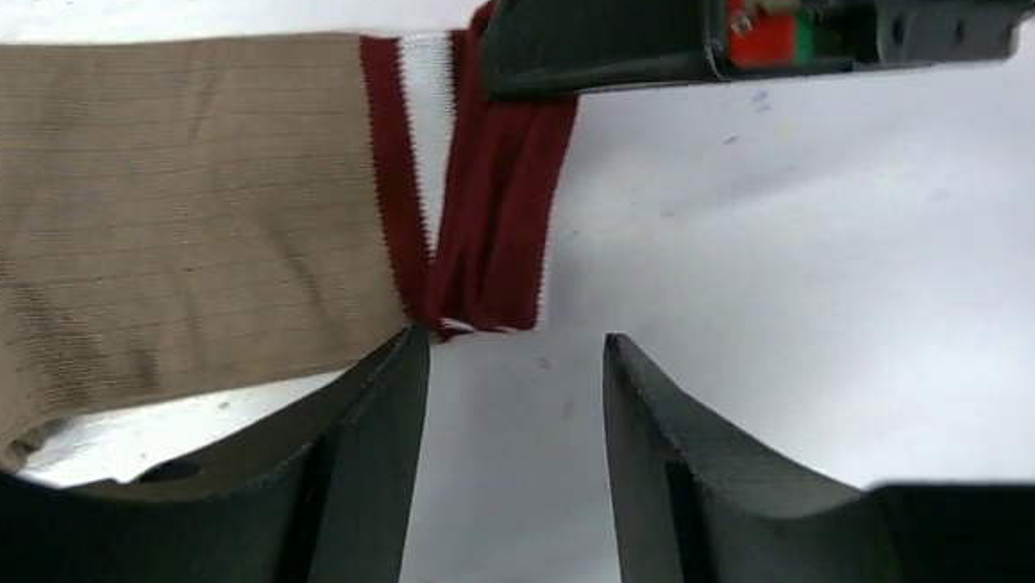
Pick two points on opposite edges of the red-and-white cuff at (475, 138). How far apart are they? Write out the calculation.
Real size ~ 7.3 cm
Edges: (463, 30), (498, 329)
Apparent size = sqrt((498 - 463)**2 + (329 - 30)**2) = 301 px
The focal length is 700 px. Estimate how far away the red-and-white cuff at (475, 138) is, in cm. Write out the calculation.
Distance = focal length * real size / apparent size = 700 * 7.3 / 301 = 17.0 cm
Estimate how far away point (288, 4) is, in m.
0.173
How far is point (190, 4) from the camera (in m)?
0.166
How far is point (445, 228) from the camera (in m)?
0.170
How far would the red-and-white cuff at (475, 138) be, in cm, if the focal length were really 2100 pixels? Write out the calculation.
Distance = focal length * real size / apparent size = 2100 * 7.3 / 301 = 50.9 cm
